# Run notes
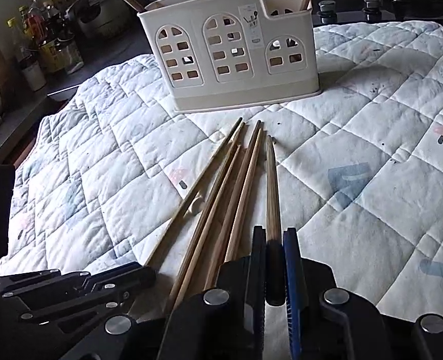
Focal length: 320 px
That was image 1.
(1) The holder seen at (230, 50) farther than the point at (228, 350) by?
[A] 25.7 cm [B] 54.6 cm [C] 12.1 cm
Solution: [A] 25.7 cm
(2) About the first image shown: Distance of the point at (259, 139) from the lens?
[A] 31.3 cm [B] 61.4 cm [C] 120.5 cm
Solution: [A] 31.3 cm
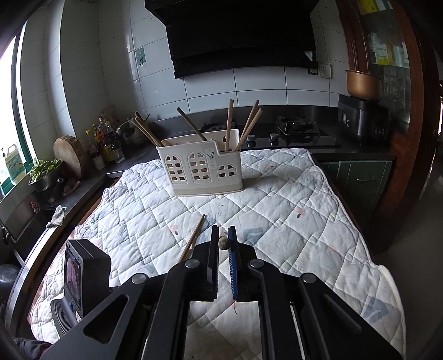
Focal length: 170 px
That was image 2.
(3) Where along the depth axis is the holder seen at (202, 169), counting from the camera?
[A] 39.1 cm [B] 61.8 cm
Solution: [A] 39.1 cm
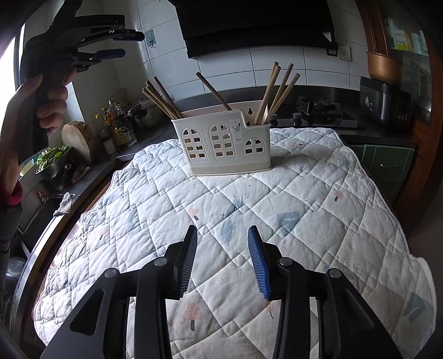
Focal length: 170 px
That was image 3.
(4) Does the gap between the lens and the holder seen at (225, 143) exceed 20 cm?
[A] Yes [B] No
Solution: [A] Yes
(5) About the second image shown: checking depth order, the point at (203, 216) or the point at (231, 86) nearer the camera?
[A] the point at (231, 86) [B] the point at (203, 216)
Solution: [B] the point at (203, 216)
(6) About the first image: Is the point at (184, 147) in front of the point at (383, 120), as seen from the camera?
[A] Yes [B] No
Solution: [B] No
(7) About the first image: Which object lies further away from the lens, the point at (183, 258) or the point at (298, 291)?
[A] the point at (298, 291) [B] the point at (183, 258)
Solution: [B] the point at (183, 258)
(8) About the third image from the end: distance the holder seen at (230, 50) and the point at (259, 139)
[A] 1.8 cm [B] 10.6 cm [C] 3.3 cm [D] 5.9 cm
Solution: [B] 10.6 cm
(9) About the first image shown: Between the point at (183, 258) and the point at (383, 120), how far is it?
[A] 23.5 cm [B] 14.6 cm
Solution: [A] 23.5 cm
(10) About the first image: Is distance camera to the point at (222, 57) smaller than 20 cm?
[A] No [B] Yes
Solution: [A] No
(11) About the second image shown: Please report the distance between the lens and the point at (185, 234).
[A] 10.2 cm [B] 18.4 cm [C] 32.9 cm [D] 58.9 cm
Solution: [C] 32.9 cm
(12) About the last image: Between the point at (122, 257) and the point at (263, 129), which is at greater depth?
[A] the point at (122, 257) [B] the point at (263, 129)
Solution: [B] the point at (263, 129)
